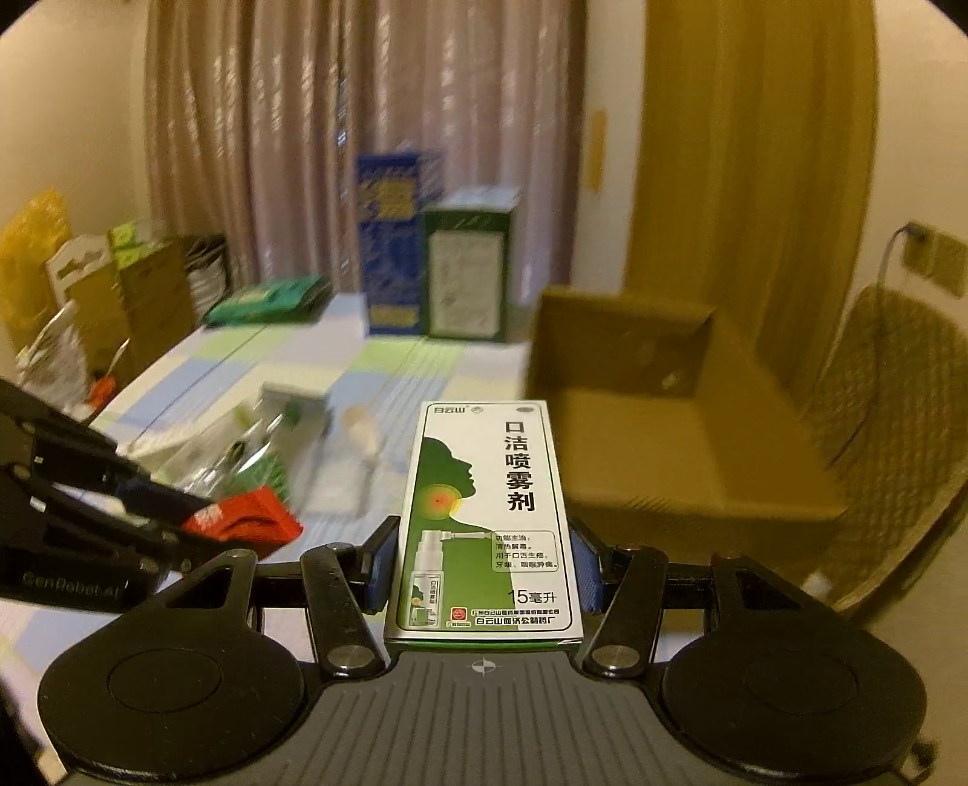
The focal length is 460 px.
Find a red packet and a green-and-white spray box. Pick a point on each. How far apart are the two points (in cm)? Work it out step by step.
Red packet: at (257, 519), depth ~ 17.1 cm
Green-and-white spray box: at (485, 566), depth ~ 12.0 cm
Gap across the image ~ 9.5 cm
Depth gap = 17.1 - 12.0 = 5.1 cm
Straight-line distance = sqrt(gap across the image**2 + depth gap**2) = sqrt(9.5**2 + 5.1**2) = 10.8 cm
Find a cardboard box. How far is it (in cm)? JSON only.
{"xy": [398, 184], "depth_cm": 54.3}
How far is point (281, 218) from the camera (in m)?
1.52
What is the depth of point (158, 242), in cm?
119.7
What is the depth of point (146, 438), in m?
0.46
